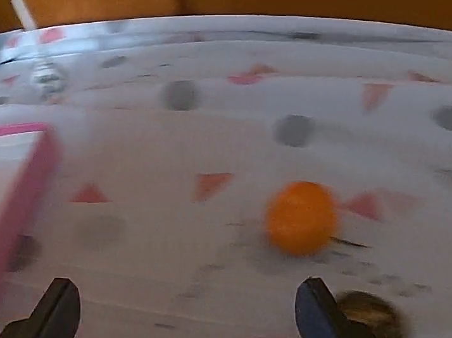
Q1. is the orange at (302, 217) over 2 cm wide
A: Yes
B: No
A1. A

